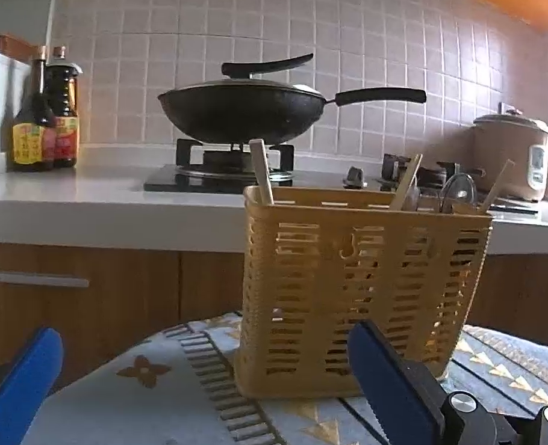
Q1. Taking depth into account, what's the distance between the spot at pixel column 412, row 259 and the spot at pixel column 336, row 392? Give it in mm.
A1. around 112 millimetres

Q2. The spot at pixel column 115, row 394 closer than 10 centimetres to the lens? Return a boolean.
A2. false

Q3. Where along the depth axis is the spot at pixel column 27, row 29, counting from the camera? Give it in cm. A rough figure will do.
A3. around 71 centimetres

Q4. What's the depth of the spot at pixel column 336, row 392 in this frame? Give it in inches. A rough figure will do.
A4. around 10 inches

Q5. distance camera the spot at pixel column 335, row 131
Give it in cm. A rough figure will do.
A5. around 99 centimetres

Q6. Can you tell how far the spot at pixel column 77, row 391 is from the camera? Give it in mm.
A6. around 222 millimetres

